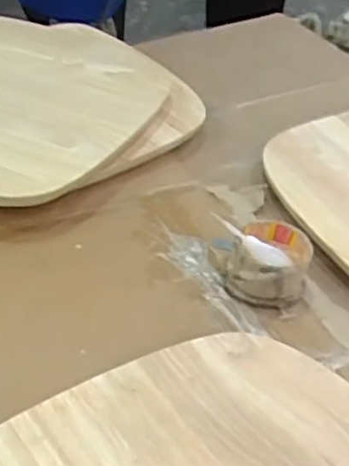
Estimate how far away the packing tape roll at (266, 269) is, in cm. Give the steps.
Edge pixels: (226, 262), (310, 261)
True span ~ 9.3 cm
Span in the image = sqrt((310 - 226)**2 + (262 - 261)**2) = 84 px
Focal length ~ 650 px
Distance from the camera = focal length * true span / span in the image = 650 * 9.3 / 84 = 72.0 cm
